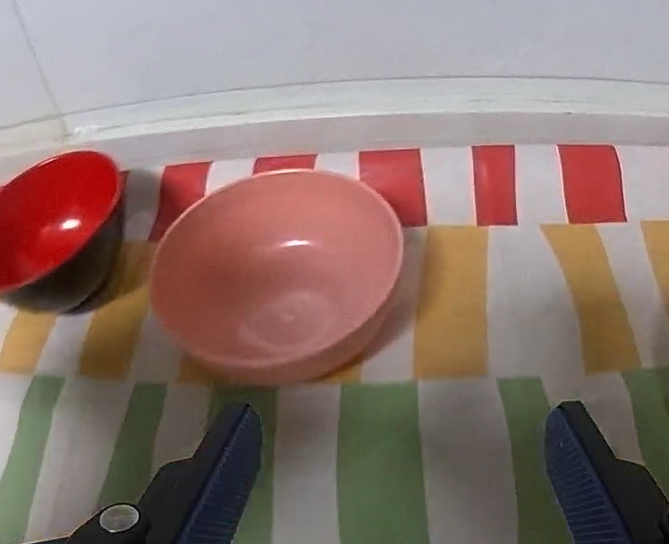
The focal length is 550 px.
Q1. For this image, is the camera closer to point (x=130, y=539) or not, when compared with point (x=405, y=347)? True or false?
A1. True

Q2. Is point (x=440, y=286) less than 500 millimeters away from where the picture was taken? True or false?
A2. True

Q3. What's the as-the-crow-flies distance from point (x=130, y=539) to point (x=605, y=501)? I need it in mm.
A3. 73 millimeters

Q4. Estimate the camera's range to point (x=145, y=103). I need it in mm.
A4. 361 millimeters

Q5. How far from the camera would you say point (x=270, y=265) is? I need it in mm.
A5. 293 millimeters

